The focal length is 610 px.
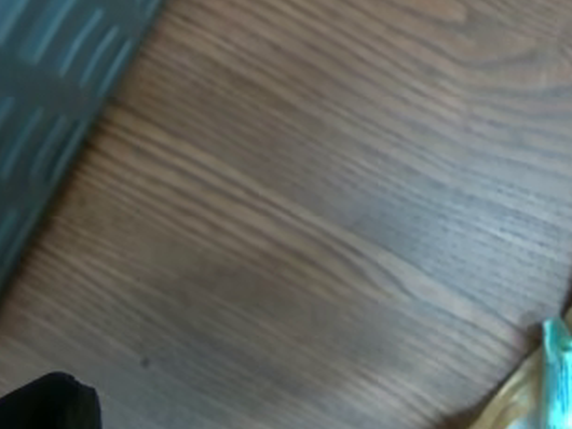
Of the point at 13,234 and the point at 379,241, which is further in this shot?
the point at 379,241

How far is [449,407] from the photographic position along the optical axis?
0.925 ft

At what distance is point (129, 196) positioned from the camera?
0.957 ft

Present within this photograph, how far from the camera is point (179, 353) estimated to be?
29.1 cm

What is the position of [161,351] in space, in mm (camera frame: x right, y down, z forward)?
(-56, 63, 291)

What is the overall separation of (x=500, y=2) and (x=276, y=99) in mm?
118

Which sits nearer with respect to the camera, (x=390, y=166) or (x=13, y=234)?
(x=13, y=234)

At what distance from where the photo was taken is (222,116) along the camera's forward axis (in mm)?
288

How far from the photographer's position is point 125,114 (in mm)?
291

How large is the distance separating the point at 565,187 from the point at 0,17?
0.239m

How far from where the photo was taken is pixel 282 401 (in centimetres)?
28.8

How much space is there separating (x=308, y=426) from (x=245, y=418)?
0.029 meters

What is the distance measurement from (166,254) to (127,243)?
0.018 m

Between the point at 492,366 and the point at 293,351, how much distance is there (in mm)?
95

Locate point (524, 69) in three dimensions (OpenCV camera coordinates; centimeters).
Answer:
(11.5, -7.0, 27.8)

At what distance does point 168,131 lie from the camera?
0.952 ft

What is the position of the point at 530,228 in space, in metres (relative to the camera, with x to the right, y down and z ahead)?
(0.117, 0.007, 0.279)

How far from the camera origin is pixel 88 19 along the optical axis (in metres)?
0.213

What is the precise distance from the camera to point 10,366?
29.6cm

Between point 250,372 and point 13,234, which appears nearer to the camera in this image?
point 13,234

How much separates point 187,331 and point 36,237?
0.080 metres
